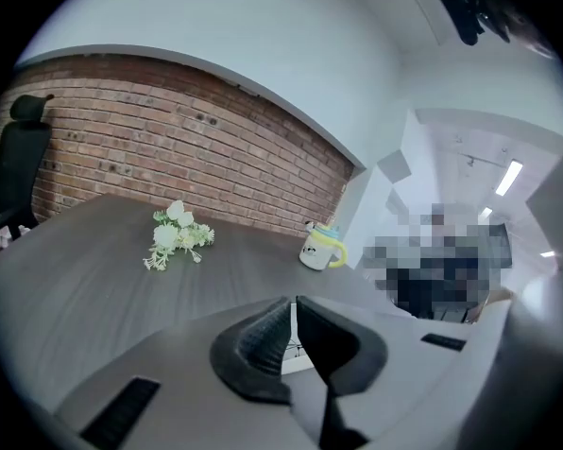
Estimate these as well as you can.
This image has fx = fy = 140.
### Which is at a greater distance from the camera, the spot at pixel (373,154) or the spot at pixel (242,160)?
spot at pixel (373,154)

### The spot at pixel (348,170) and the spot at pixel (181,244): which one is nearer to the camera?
spot at pixel (181,244)

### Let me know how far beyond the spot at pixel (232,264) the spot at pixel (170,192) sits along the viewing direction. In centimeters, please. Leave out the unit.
24.9

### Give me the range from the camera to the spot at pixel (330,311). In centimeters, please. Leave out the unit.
7.6

